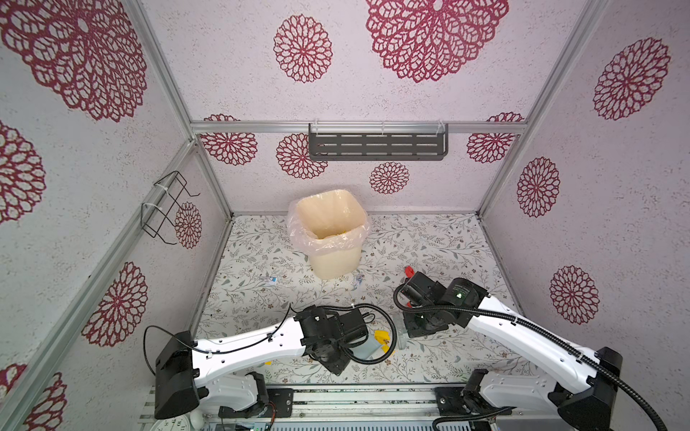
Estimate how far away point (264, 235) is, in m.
1.161
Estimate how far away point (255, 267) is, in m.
1.049
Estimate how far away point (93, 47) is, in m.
0.595
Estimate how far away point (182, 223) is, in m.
0.936
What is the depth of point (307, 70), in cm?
81.7
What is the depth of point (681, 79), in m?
0.540
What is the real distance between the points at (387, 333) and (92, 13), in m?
1.114
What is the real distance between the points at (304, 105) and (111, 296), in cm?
77.3
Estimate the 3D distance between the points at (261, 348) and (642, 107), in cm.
96.5
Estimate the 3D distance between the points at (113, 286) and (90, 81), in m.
0.467
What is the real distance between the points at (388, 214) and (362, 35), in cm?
69.2
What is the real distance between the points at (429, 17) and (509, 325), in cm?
79.1
